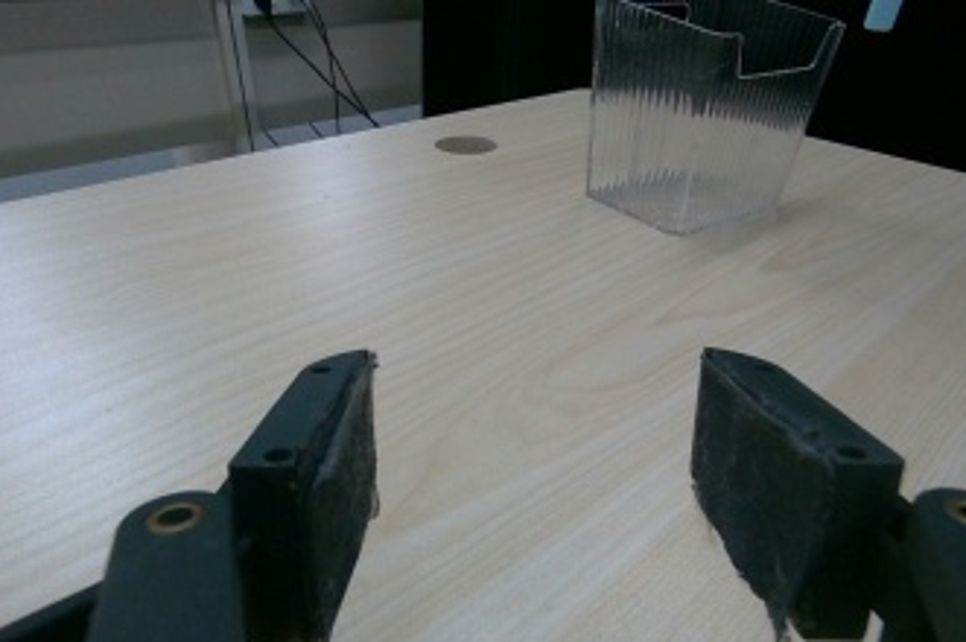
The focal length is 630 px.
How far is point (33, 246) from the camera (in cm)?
31.6
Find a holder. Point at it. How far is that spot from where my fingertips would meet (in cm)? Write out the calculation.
Where the fingertips would meet: pixel (545, 386), depth ≈ 11.2 cm
Holder: pixel (707, 118), depth ≈ 31.3 cm
Forward = object depth - fingertip depth = 31.3 - 11.2 = 20.1 cm
Right of the fingertips ≈ 10.0 cm
Down from the fingertips ≈ -12.2 cm
Distance = √(forward² + right² + down²) = √(20.1² + 10.0² + (-12.2)²) = 25.6 cm
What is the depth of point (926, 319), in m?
0.293
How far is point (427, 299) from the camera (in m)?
0.288
